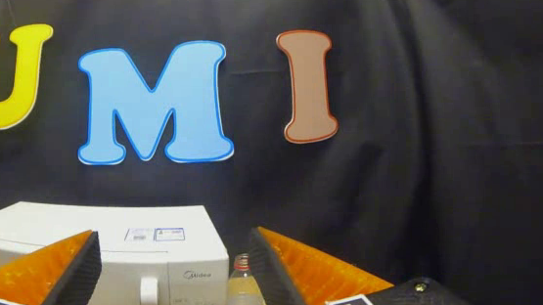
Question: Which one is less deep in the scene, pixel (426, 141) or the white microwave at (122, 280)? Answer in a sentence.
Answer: Out of pixel (426, 141) and the white microwave at (122, 280), closest to the camera is the white microwave at (122, 280).

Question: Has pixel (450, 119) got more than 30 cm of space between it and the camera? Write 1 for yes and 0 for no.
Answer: 1

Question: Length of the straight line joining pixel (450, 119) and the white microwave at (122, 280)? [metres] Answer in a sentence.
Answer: The Euclidean distance from pixel (450, 119) to the white microwave at (122, 280) measures 0.726 m.

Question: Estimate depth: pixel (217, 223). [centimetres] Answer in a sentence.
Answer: Seen from the camera, pixel (217, 223) lies at a depth of 70.7 cm.

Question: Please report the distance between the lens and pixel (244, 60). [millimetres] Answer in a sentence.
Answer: Relative to the camera, pixel (244, 60) sits at a depth of 707 mm.

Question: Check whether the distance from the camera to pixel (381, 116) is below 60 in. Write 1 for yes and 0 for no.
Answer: 1

